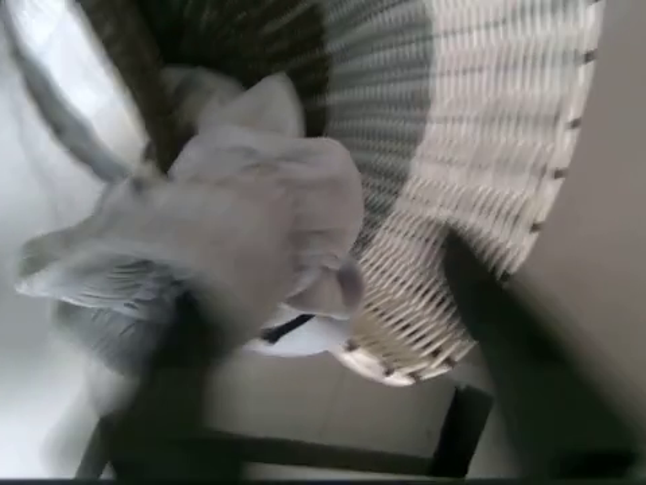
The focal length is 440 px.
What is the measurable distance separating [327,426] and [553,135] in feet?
2.29

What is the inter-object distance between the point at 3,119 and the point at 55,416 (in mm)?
386

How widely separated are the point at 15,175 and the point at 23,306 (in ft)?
0.53

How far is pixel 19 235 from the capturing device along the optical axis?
1.656 ft

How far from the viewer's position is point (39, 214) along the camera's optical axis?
1.688 feet

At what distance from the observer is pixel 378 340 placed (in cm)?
32.2

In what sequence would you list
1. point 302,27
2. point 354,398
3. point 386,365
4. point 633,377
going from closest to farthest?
point 386,365 < point 302,27 < point 633,377 < point 354,398

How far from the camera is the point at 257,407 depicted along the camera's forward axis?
29.25 inches

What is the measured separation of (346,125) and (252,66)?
16.9 centimetres

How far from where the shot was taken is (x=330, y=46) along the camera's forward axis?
0.50m

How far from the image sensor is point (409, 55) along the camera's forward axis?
16.64 inches

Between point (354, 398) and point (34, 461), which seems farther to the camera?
point (354, 398)

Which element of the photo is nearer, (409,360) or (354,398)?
(409,360)

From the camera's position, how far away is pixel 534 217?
319mm

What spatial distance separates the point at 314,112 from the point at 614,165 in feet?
1.79

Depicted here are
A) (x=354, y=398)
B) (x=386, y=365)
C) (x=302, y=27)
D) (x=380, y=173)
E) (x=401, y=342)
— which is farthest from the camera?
(x=354, y=398)

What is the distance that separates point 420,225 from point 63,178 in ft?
1.42

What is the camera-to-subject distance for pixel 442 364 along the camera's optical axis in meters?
0.31

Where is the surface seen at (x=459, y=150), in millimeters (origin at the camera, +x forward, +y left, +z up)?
(383, -118, 80)

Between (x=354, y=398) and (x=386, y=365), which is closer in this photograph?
(x=386, y=365)

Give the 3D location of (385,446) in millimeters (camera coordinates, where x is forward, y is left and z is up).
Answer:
(946, -135, -443)

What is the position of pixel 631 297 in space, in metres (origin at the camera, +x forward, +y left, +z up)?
(0.681, -0.473, -0.084)

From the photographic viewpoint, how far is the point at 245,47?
0.56m
